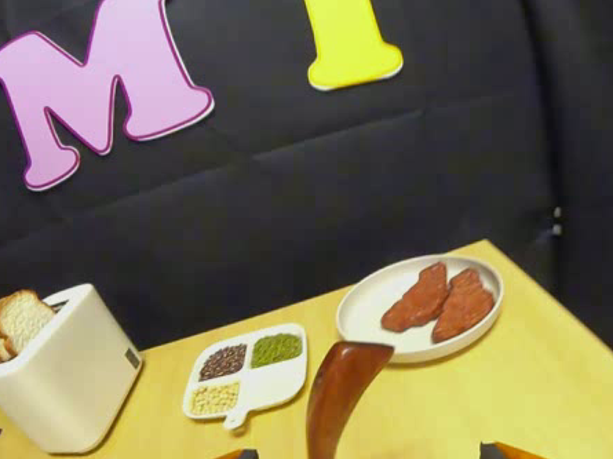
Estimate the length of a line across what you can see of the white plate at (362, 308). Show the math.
Physical size ≈ 20.3 cm
Edges: (338, 330), (504, 289)
Size in the image = √((504 − 338)² + (330 − 289)²) = 171 px
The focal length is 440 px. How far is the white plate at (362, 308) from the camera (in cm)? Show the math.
Distance = focal length × physical size ÷ size in the image = 440 × 20.3 ÷ 171 = 52.2 cm
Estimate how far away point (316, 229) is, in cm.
74.3
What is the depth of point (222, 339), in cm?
61.3
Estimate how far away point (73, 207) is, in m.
0.621
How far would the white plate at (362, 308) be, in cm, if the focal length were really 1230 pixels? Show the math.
Distance = focal length × physical size ÷ size in the image = 1230 × 20.3 ÷ 171 = 146.0 cm
